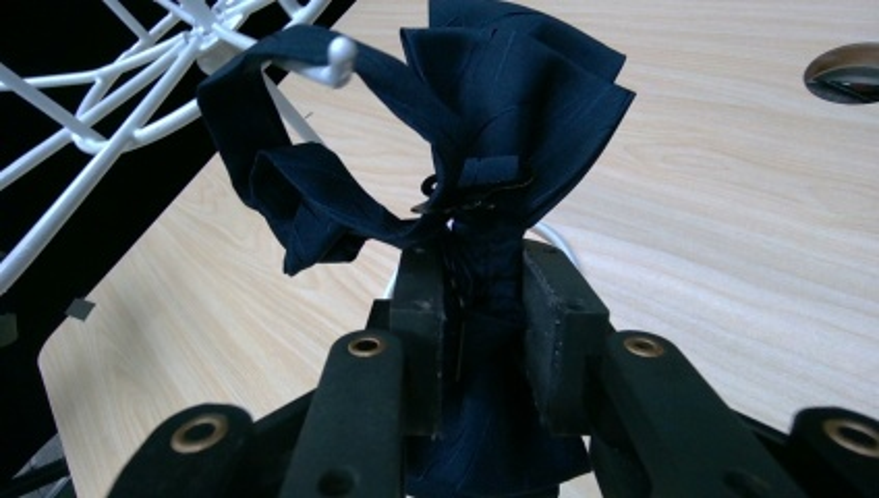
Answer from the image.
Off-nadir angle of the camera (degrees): 41
